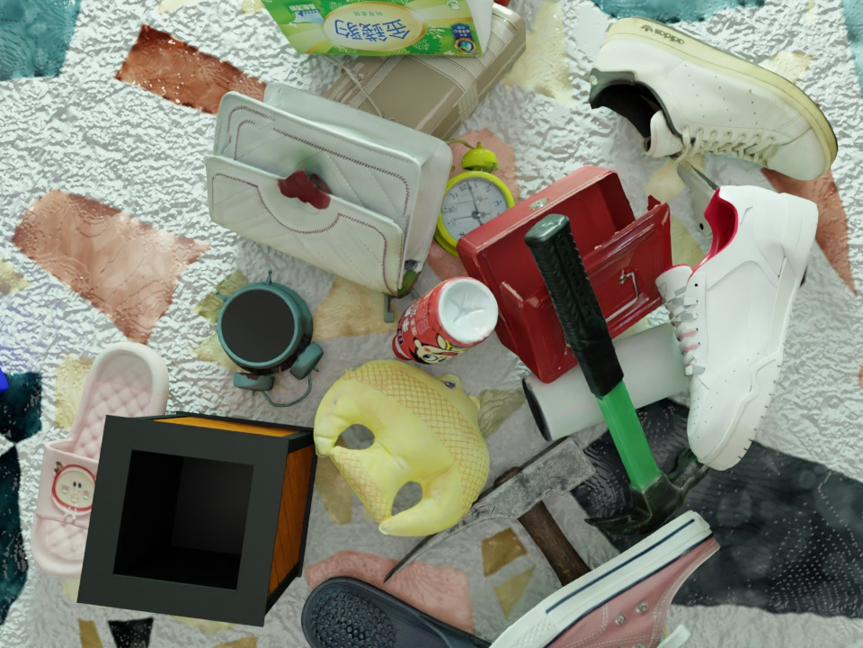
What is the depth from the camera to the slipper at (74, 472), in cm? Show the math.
Opposite edges: (149, 346), (35, 563)
Physical size parallel to the image plane ≈ 22.4 cm
Size in pixels = √((149 − 35)² + (563 − 346)²) = 245 px
Focal length ≈ 820 px
Depth = focal length × physical size ÷ size in pixels = 820 × 22.4 ÷ 245 = 75.0 cm
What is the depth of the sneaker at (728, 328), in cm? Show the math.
Opposite edges: (771, 190), (700, 462)
Physical size parallel to the image plane ≈ 23.4 cm
Size in pixels = √((771 − 700)² + (462 − 190)²) = 281 px
Depth = focal length × physical size ÷ size in pixels = 820 × 23.4 ÷ 281 = 68.3 cm
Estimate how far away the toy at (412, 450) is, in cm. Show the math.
Opposite edges: (315, 448), (488, 448)
Physical size parallel to the image plane ≈ 15.6 cm
Size in pixels = 488 − 315 = 173 px
Depth = focal length × physical size ÷ size in pixels = 820 × 15.6 ÷ 173 = 73.9 cm
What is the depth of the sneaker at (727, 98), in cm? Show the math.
Opposite edges: (593, 62), (831, 166)
Physical size parallel to the image plane ≈ 24.1 cm
Size in pixels = √((831 − 593)² + (166 − 62)²) = 260 px
Depth = focal length × physical size ÷ size in pixels = 820 × 24.1 ÷ 260 = 76.0 cm
